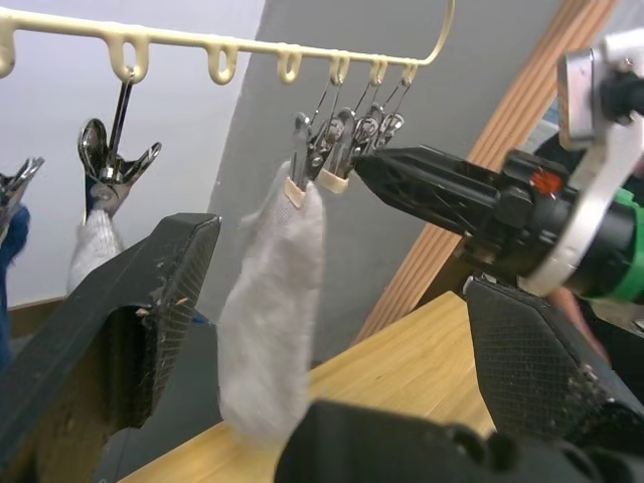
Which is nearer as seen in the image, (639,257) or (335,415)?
(335,415)

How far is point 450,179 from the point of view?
0.170 meters

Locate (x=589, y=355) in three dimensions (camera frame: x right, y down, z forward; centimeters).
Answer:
(4.7, 2.0, 6.9)

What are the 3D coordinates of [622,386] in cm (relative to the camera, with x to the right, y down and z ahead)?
(4.9, 2.4, 6.4)

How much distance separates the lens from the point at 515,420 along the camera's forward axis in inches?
3.08

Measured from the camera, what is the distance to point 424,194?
17.2 centimetres

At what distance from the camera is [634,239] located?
160 mm

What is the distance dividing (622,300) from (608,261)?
23mm

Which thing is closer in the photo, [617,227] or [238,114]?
[617,227]

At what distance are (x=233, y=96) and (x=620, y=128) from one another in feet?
2.880

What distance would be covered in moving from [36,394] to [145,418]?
0.026 meters

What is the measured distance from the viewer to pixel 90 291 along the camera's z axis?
64 millimetres

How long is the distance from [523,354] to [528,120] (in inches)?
20.70

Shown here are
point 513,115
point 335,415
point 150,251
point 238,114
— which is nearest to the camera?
point 335,415

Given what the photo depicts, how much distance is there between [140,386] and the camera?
68 mm

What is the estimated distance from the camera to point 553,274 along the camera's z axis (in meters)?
0.168

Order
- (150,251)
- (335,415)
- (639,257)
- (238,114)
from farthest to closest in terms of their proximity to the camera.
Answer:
(238,114) > (639,257) > (150,251) > (335,415)

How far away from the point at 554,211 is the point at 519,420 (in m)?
0.115

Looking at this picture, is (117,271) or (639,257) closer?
(117,271)

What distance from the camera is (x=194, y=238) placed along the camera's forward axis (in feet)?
0.262

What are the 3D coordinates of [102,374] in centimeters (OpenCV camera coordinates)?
(-3.4, 2.1, 6.0)

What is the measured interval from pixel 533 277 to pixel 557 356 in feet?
0.372

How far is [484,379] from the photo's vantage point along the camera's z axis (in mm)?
92
